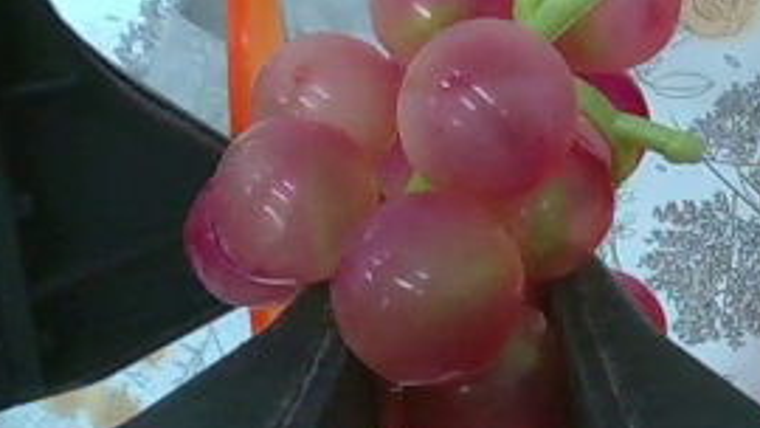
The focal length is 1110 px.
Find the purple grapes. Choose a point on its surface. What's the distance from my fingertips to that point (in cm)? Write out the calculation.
Where the fingertips would meet: pixel (466, 264), depth ≈ 14.9 cm
Purple grapes: pixel (448, 178), depth ≈ 11.5 cm
Ahead = object depth - fingertip depth = 11.5 - 14.9 = -3.4 cm
Right of the fingertips ≈ -0.1 cm
Down from the fingertips ≈ -1.3 cm
Distance = √(ahead² + right² + down²) = √((-3.4)² + (-0.1)² + (-1.3)²) = 3.6 cm
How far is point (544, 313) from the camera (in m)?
0.125
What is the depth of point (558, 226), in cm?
12.4
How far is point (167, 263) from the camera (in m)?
0.233
